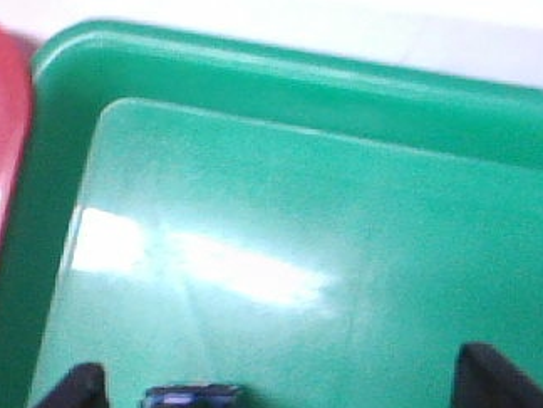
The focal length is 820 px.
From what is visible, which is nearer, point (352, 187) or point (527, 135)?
point (527, 135)

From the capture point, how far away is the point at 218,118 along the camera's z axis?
0.950 ft

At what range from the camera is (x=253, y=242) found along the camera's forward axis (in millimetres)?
283

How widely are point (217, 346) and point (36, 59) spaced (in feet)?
0.372

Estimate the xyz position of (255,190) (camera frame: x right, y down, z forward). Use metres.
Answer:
(-0.006, -0.005, 0.285)

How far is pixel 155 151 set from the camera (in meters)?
0.291

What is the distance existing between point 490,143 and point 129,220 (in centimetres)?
12.5

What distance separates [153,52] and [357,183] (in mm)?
81

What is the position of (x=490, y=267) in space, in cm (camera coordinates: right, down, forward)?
(7.2, 2.1, 27.2)

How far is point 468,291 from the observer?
0.892 ft

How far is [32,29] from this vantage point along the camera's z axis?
0.304 metres

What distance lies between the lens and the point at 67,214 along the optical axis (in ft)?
0.954

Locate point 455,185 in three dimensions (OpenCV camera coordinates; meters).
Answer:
(0.061, -0.006, 0.276)

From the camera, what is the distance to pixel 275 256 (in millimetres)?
282

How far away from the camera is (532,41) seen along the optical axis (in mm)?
277

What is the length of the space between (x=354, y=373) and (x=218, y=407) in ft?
0.162

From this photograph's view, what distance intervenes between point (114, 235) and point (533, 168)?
14.4 cm

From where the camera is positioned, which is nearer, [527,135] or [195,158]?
[527,135]

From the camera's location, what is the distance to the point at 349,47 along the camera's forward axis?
0.938 ft

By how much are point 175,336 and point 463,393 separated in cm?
18.6
